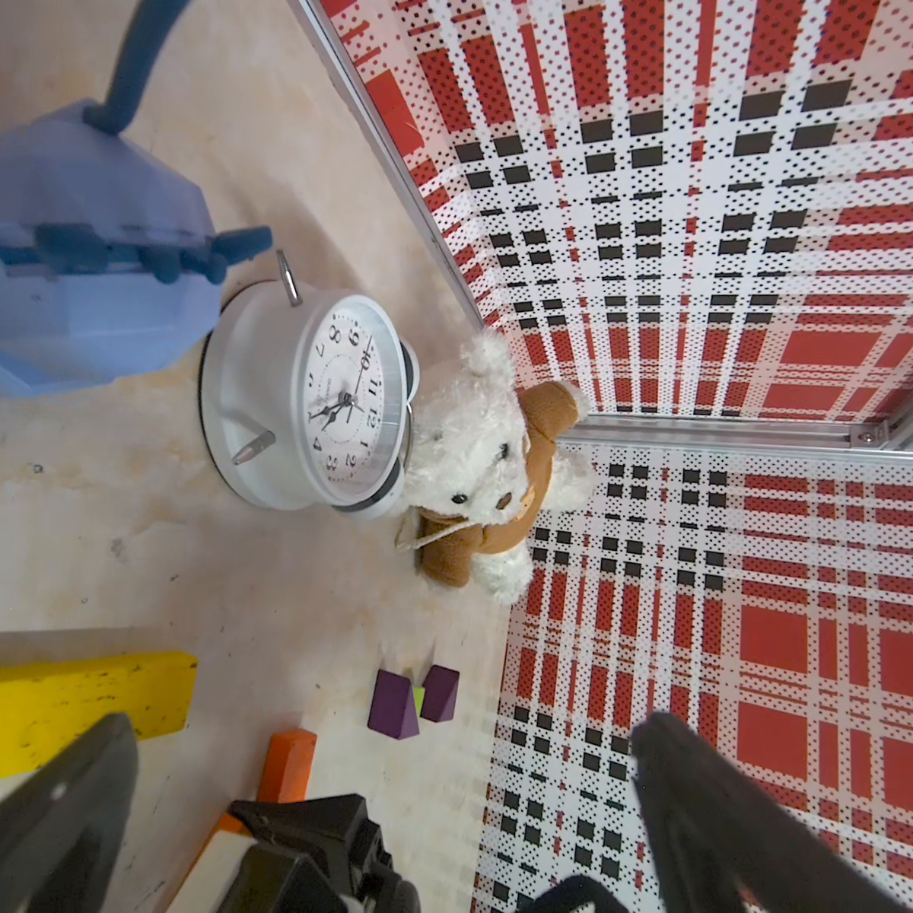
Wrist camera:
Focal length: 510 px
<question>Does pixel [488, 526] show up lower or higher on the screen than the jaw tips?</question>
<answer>Higher</answer>
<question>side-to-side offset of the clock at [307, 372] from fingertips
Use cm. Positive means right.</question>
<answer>-3</answer>
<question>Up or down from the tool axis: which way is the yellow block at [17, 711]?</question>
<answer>down</answer>
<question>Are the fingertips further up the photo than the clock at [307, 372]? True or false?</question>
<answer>False</answer>
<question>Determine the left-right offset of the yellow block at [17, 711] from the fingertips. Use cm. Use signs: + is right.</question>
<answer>-12</answer>
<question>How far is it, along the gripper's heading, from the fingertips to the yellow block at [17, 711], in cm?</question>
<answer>5</answer>
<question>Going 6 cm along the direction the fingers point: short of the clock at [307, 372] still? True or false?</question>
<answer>True</answer>
